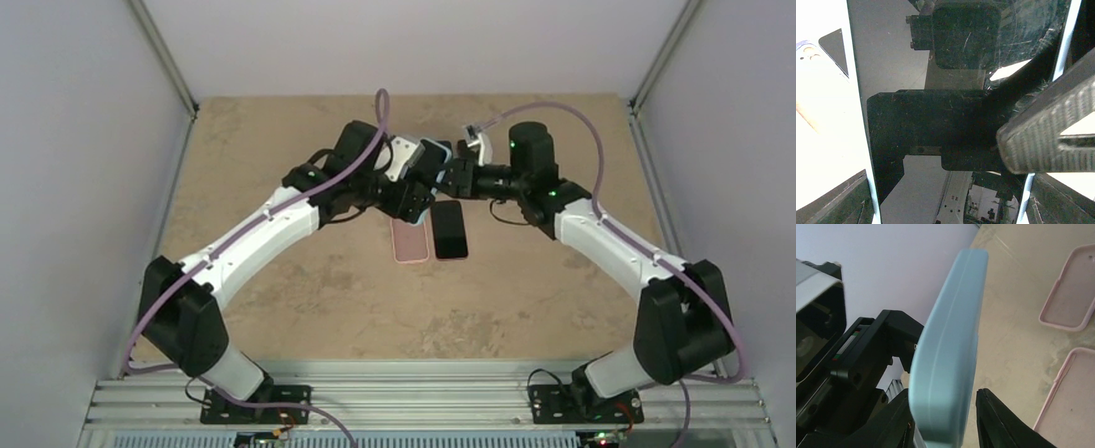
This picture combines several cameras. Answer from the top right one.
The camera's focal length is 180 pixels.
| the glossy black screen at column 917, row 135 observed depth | 78 mm |
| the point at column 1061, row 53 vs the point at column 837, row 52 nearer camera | the point at column 1061, row 53 |
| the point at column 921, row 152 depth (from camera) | 82 mm |
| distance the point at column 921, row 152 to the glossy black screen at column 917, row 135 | 9 mm |
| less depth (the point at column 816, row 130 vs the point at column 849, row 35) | the point at column 849, row 35 |
